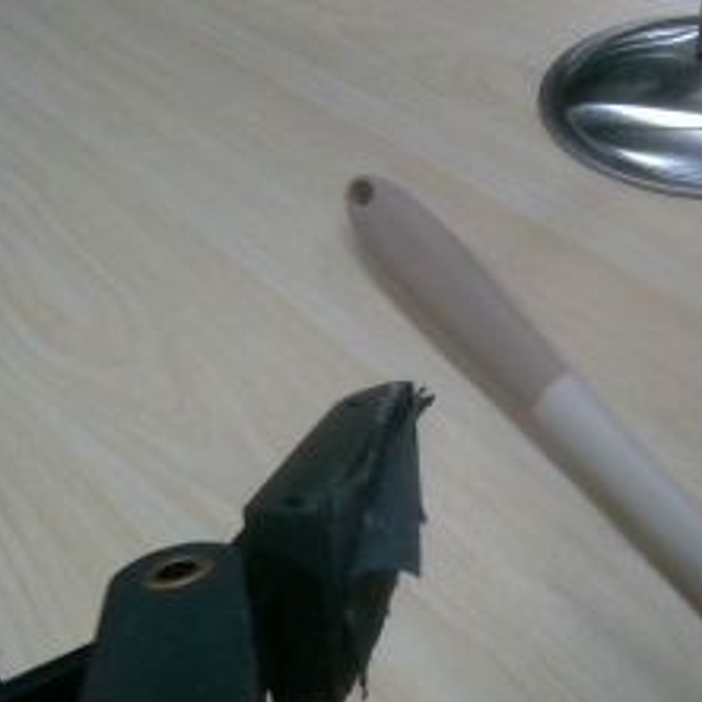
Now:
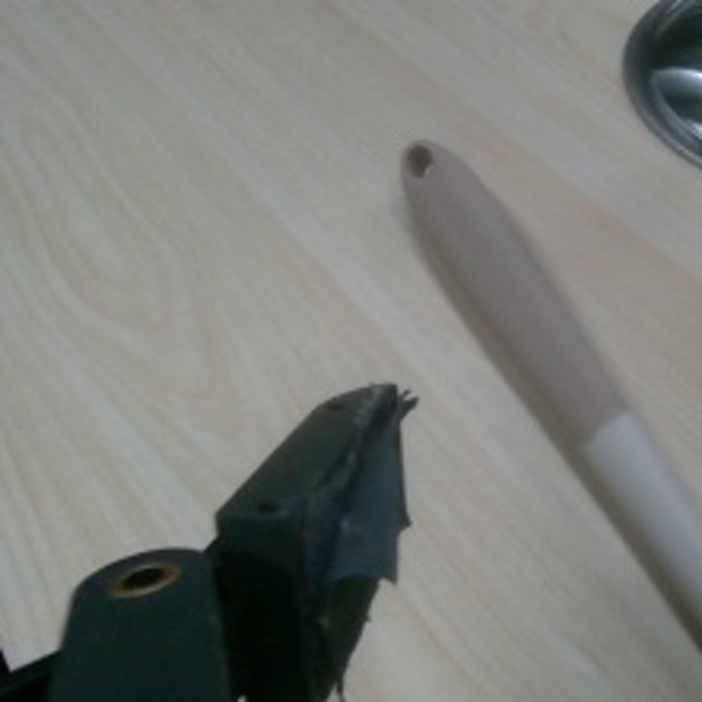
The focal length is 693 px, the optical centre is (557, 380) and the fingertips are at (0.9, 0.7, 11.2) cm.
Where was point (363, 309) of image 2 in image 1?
[321, 325]
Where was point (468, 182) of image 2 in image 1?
[409, 205]
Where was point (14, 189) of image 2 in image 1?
out of view
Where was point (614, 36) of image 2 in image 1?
[528, 82]
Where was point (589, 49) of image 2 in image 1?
[506, 94]
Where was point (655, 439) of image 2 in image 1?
[602, 401]
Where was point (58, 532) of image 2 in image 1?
[41, 548]
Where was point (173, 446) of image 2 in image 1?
[149, 461]
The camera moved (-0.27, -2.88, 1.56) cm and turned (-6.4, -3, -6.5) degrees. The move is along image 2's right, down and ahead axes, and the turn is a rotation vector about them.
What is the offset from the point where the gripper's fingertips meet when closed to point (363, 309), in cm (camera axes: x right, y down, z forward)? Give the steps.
Match in image 1: (321, 325)
Lens distortion: small
Corrected for the turn = (321, 325) rotated by (6.4, 3, 6.5) degrees = (369, 223)
Disparity in y = 223 - 309 = -86 px
Pixels from centre = 223 - 380 = -157 px
Depth = (focal length * move down - pixels from centre * move ahead) / disparity = (693 * (-2.88) - (-157) * 1.56) / (-86) = (-1995.84 - (-244.92)) / (-86) = -1750.92 / (-86) = 20.4 cm
Right of the camera = (x - centre x) * depth / focal length = (363 - 557) * 20.4 / 693 = -5.7 cm
Down from the camera = (y - centre y) * depth / focal length = (309 - 380) * 20.4 / 693 = -2.1 cm
From the fingertips = (right, down, depth) - fingertips = (-5.7, -2.1, 20.4) - (0.9, 0.7, 11.2) = (-6.6, -2.8, 9.2) cm
Between the fingers? no
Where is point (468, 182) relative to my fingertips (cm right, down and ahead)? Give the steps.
Match in image 1: (409, 205)
Lens distortion: small
Corrected for the turn = (409, 205) rotated by (6.4, 3, 6.5) degrees = (468, 108)
Disparity in y = 108 - 182 = -74 px
Pixels from centre = 108 - 380 = -272 px
Depth = (focal length * move down - pixels from centre * move ahead) / disparity = (693 * (-2.88) - (-272) * 1.56) / (-74) = (-1995.84 - (-424.32)) / (-74) = -1571.52 / (-74) = 21.2 cm
Right of the camera = (x - centre x) * depth / focal length = (468 - 557) * 21.2 / 693 = -2.7 cm
Down from the camera = (y - centre y) * depth / focal length = (182 - 380) * 21.2 / 693 = -6.1 cm
From the fingertips = (right, down, depth) - fingertips = (-2.7, -6.1, 21.2) - (0.9, 0.7, 11.2) = (-3.6, -6.8, 10.0) cm
Between the fingers? no
